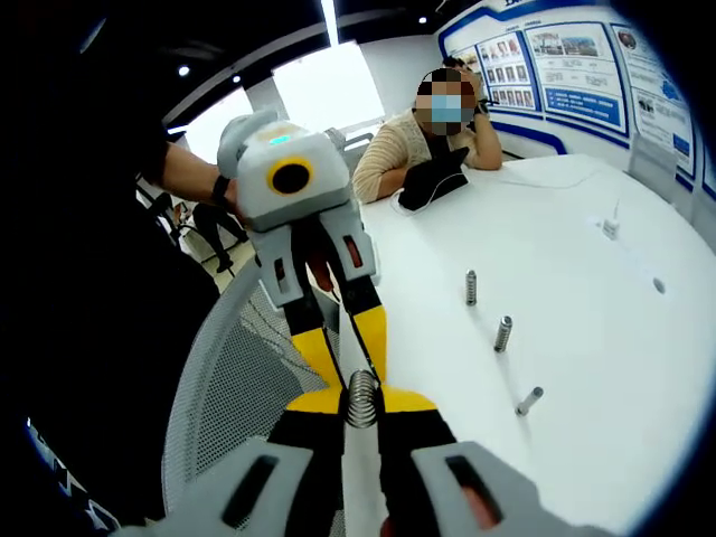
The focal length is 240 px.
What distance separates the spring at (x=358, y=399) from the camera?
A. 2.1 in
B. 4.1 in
B. 4.1 in

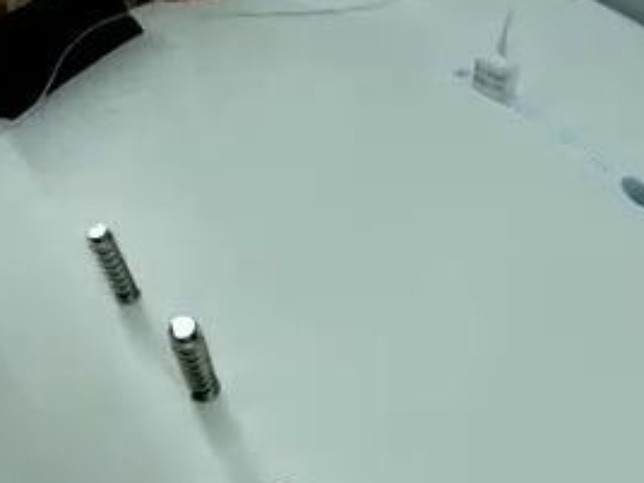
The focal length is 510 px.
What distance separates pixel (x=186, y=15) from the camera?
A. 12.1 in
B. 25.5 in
B. 25.5 in

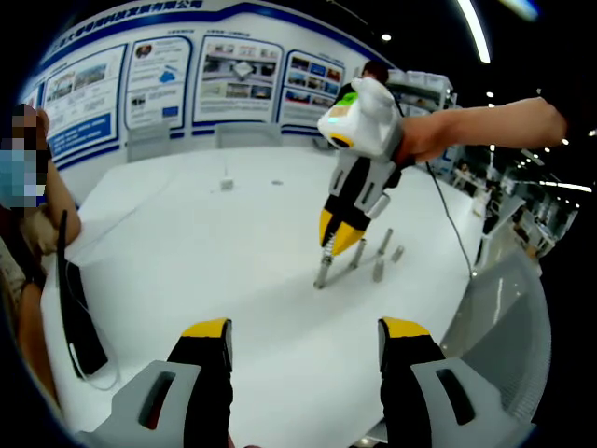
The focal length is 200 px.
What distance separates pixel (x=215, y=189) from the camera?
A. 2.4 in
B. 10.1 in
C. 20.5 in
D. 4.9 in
C. 20.5 in

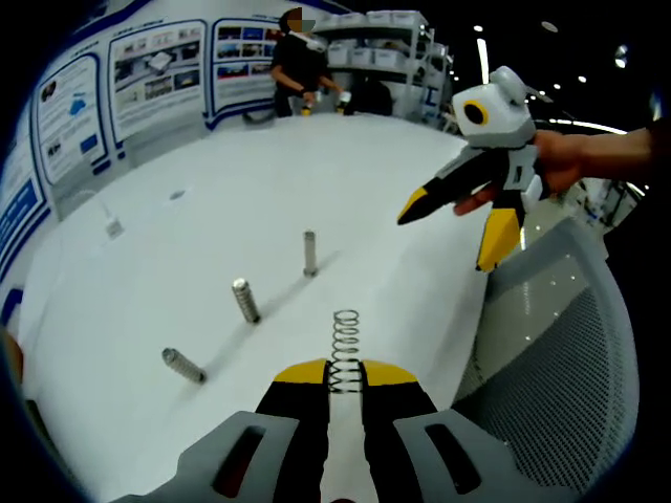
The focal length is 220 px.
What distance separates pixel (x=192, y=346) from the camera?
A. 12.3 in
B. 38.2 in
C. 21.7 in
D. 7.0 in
D. 7.0 in

